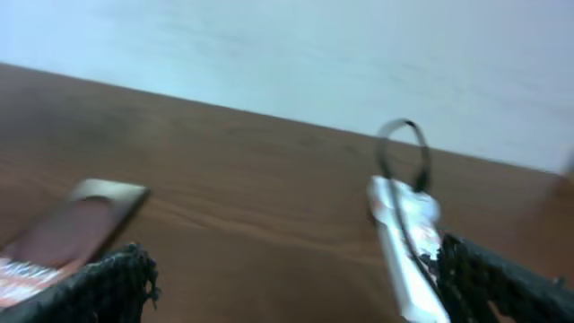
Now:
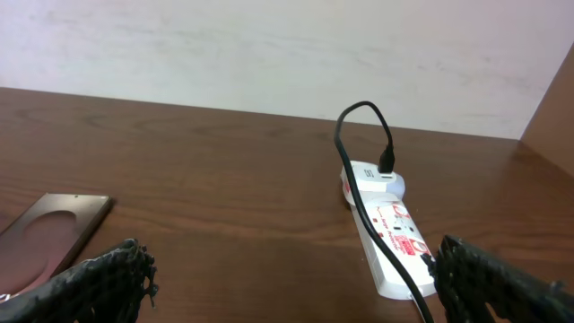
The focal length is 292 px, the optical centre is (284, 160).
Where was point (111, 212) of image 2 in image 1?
[146, 202]
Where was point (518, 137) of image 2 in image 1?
[558, 171]
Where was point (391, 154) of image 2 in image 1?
[427, 176]
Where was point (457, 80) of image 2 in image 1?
[497, 106]
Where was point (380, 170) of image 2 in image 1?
[415, 192]
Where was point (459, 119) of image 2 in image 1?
[495, 146]
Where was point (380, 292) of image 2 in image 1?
[403, 315]
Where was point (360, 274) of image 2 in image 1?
[383, 294]
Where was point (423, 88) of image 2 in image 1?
[460, 111]
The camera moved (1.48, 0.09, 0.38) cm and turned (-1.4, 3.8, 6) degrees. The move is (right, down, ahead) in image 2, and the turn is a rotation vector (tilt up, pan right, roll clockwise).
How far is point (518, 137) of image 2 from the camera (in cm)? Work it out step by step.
Match in image 1: (558, 171)
Lens distortion: small
With the camera's turn undone = (558, 171) rotated by (1.4, -3.8, -6) degrees = (523, 137)
Shift in x = 523 − 518 = 5 px, too small to triangulate
Depth by eye ≈ 64.8 cm
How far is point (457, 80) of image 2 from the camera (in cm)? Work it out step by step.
Match in image 1: (497, 106)
Lens distortion: small
With the camera's turn undone = (497, 106) rotated by (1.4, -3.8, -6) degrees = (463, 81)
Shift in x = 463 − 457 = 6 px, too small to triangulate
Depth by eye ≈ 57.7 cm
